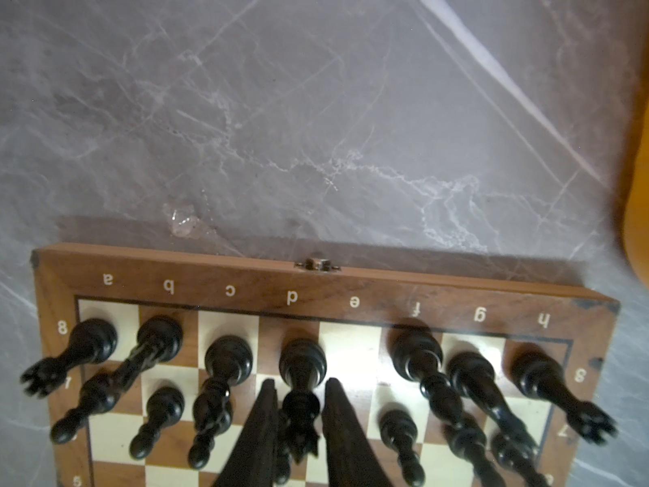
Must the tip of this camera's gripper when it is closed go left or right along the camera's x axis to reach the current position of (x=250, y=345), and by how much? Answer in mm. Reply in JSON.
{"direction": "left", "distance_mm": 23}

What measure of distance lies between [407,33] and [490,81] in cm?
3.8

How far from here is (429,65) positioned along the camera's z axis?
11.1 centimetres

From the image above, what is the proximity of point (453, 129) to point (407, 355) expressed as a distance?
8.7 cm

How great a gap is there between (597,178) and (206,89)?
166mm

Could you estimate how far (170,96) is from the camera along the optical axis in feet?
0.35

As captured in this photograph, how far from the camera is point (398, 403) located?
123mm

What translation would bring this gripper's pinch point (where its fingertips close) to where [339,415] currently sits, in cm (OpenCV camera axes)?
(1.3, -0.5, -1.8)

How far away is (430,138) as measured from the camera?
116 mm

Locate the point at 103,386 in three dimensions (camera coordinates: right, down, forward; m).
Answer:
(-0.094, 0.057, 0.109)

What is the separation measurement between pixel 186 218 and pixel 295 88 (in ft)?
0.23

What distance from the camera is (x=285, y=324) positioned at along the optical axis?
0.11m

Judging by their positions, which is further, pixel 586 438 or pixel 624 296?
pixel 624 296

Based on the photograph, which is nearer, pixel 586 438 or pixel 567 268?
pixel 586 438

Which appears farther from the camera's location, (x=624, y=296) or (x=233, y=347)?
(x=624, y=296)

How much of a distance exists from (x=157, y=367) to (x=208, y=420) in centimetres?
4.7

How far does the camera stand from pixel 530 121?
11.7 cm

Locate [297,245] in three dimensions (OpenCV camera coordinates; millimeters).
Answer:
(-13, 1, 122)

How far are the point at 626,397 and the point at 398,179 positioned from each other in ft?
0.50

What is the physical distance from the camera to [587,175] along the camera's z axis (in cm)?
12.3

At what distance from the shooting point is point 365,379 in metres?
0.12

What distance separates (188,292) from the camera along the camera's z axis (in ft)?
0.36

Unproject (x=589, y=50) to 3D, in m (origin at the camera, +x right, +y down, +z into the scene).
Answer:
(0.102, -0.070, 0.113)

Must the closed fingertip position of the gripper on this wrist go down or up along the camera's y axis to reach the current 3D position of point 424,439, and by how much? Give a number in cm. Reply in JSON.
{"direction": "down", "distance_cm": 3.2}

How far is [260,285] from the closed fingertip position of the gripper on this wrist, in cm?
4.1
